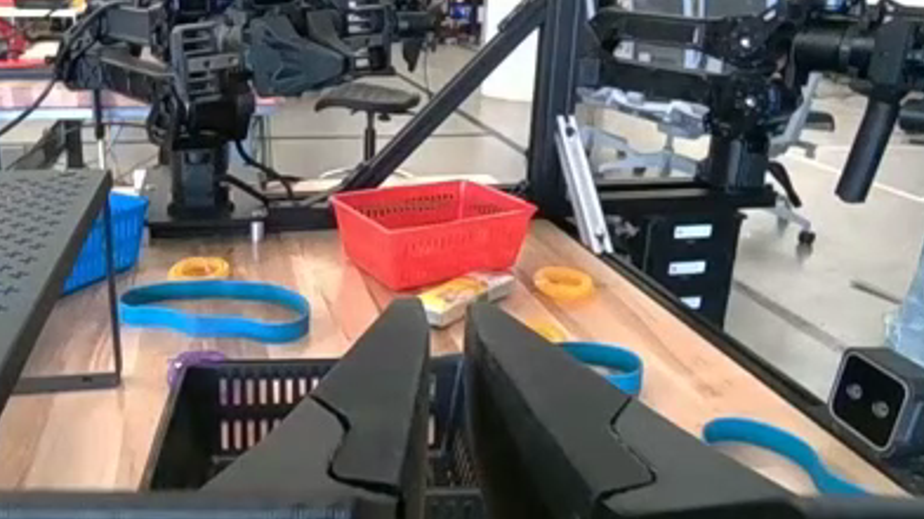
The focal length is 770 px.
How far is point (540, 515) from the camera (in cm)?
7.3
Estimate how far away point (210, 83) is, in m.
0.646
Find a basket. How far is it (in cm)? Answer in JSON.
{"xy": [430, 232], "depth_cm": 59.3}
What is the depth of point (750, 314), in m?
2.227
